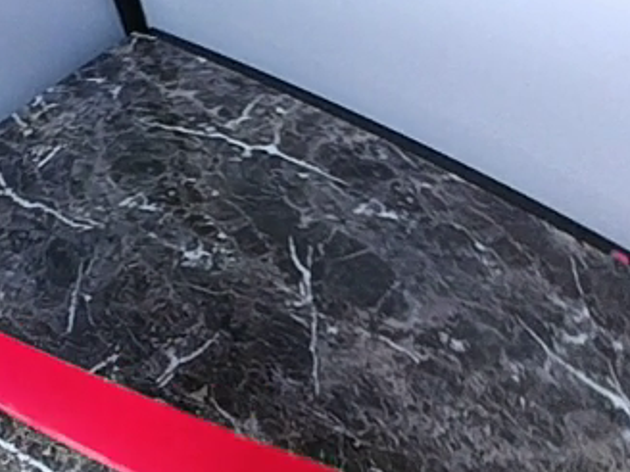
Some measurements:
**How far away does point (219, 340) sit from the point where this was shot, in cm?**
I'd estimate 56.6 cm.

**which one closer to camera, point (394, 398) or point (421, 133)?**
Looks like point (394, 398).

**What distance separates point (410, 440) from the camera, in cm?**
Around 49.4 cm.

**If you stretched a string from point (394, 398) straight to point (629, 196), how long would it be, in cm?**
Around 29.1 cm.

